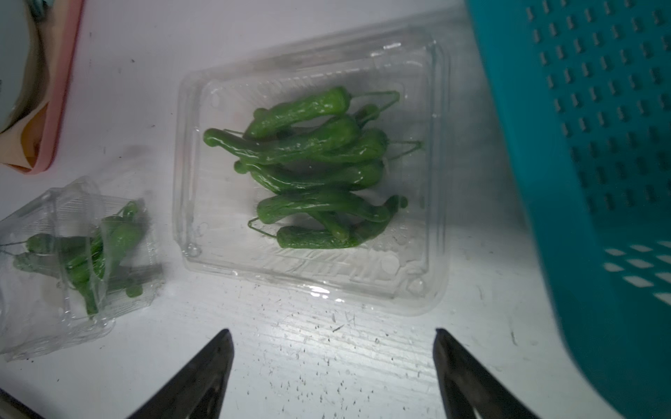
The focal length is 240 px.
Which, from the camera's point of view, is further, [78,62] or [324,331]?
[78,62]

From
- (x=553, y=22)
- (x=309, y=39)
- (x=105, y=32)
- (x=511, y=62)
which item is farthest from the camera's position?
(x=105, y=32)

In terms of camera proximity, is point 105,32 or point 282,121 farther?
point 105,32

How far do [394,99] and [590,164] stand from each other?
0.126 metres

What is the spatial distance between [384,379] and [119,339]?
306 mm

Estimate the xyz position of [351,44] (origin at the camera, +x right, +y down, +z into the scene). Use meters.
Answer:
(0.016, -0.126, 0.194)

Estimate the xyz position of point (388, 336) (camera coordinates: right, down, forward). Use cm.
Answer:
(4.2, 9.1, 17.8)

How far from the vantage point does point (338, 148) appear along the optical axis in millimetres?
155

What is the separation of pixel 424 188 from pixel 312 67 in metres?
0.135

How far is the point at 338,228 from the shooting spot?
0.165 meters

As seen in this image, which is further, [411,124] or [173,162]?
[173,162]

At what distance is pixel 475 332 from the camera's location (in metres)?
0.160

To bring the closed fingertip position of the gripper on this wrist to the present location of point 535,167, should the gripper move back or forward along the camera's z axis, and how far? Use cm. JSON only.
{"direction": "back", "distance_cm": 2.7}

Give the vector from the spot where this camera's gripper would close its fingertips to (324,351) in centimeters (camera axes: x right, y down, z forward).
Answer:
(-0.7, 6.0, 9.8)

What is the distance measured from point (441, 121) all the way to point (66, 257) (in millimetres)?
399

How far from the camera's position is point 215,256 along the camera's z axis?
0.232m

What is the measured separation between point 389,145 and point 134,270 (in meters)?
0.306

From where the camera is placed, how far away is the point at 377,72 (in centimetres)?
18.6

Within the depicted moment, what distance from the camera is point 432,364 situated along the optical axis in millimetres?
168

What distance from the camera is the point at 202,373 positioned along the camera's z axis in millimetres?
74

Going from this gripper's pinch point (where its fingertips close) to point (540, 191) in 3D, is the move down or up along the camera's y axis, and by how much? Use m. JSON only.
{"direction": "up", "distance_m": 0.055}

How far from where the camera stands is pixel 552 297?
6.5cm

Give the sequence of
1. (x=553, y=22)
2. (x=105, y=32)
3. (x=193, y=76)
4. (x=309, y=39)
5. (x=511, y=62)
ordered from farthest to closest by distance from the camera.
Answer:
(x=105, y=32) → (x=193, y=76) → (x=309, y=39) → (x=553, y=22) → (x=511, y=62)

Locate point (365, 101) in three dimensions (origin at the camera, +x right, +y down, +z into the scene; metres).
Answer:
(0.026, -0.079, 0.188)

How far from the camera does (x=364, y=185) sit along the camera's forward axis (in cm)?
16.7

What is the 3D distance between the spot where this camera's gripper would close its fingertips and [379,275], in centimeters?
9.3
